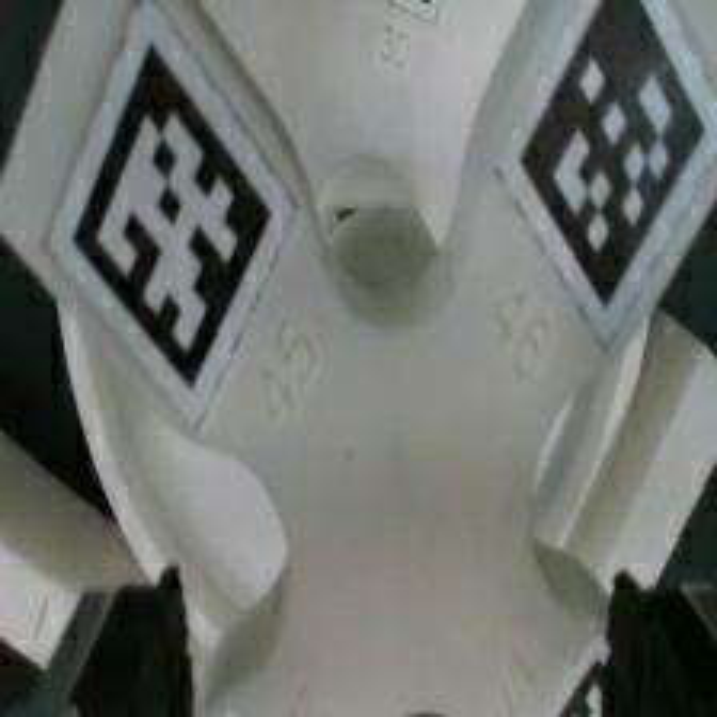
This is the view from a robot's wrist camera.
Q1. depth check: pixel (526,504) vs pixel (641,555), which is farther
A1. Pixel (641,555)

Q2. Tell me the distance from the viewpoint to pixel (680,254). In cm, please.
A2. 7.2 cm

Q3. Between pixel (680,254) and pixel (209,305), what's the distance, in cm?
A3. 6.7 cm

Q4. What's the straight distance from pixel (526,504) over to pixel (564,651), in cm?
A4. 1.8 cm

Q5. Judging by depth only, is pixel (164,545) nearer to the viewer than pixel (209,305)?
A5. No

